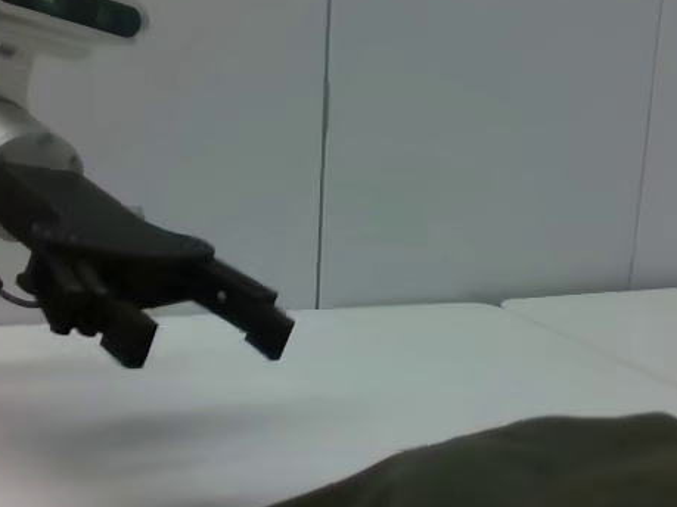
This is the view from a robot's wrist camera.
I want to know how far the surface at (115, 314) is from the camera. Somewhere near 0.404m.
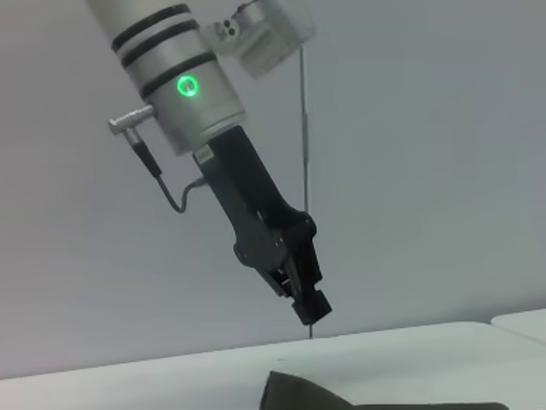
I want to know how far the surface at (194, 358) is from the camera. Somewhere near 0.822m.
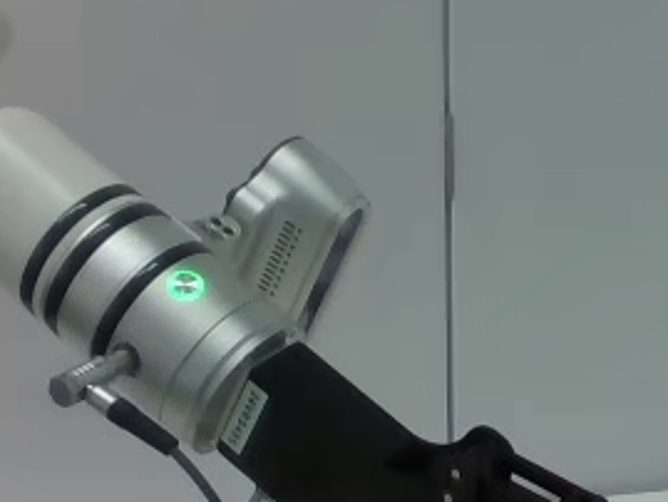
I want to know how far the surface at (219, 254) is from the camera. Somewhere near 0.594m.
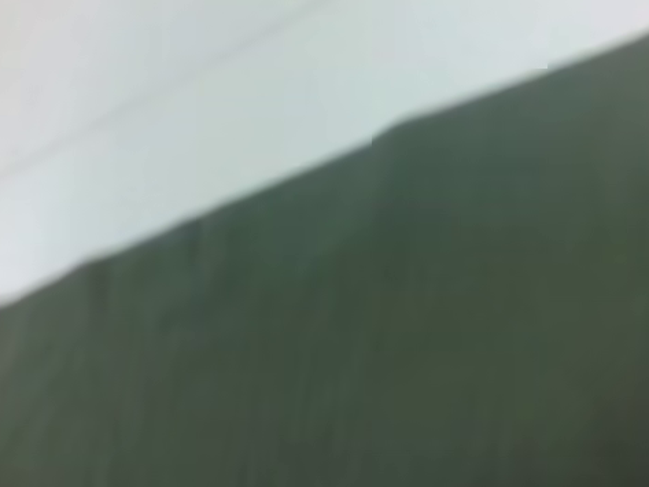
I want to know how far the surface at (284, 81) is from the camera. Somewhere near 0.449m.
